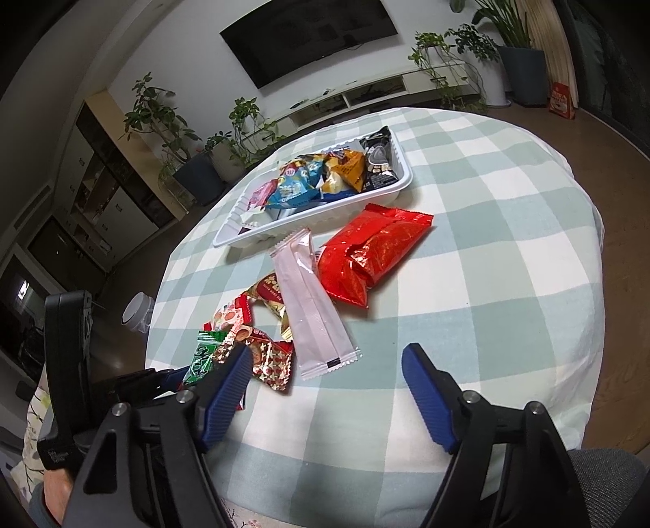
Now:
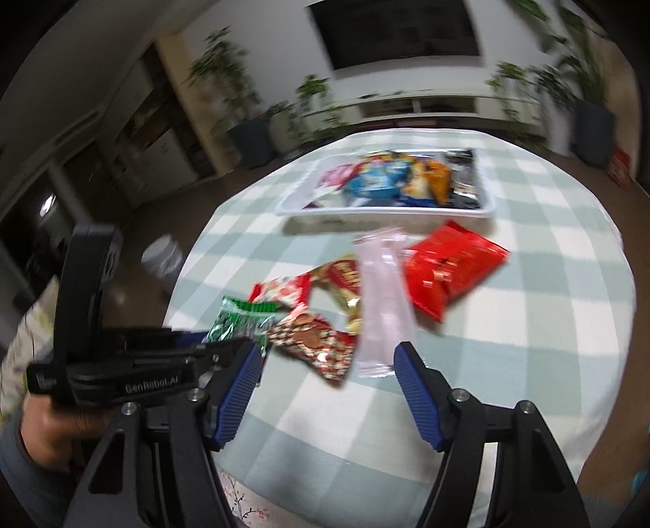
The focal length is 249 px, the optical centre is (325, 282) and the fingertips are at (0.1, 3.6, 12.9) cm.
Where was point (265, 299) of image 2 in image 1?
[216, 329]
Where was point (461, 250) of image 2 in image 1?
[379, 230]
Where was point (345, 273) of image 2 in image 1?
[273, 285]
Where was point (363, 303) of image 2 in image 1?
[287, 310]
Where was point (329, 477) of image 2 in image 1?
[294, 480]
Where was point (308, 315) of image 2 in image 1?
[246, 331]
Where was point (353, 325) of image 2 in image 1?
[287, 332]
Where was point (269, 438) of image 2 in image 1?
[237, 452]
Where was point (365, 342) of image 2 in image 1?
[298, 346]
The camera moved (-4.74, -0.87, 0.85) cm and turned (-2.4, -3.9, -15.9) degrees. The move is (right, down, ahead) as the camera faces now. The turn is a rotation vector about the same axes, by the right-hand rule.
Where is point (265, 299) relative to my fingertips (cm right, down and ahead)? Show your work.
Same point in image 1: (216, 329)
Lens distortion: too large to triangulate
Depth ~ 23.4 cm
Right of the camera ~ -5.8 cm
Down from the camera ~ 1.6 cm
From the fingertips = (right, down, depth) - fingertips = (-5.8, 1.6, 23.4) - (0.1, 3.6, 12.9) = (-5.9, -2.0, 10.5) cm
Between the fingers? no
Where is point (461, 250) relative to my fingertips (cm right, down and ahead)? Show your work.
Same point in image 1: (379, 230)
Lens distortion: too large to triangulate
Depth ~ 18.4 cm
Right of the camera ~ 11.3 cm
Down from the camera ~ -2.7 cm
From the fingertips = (right, down, depth) - fingertips = (11.3, -2.7, 18.4) - (0.1, 3.6, 12.9) = (11.2, -6.3, 5.5) cm
Between the fingers? no
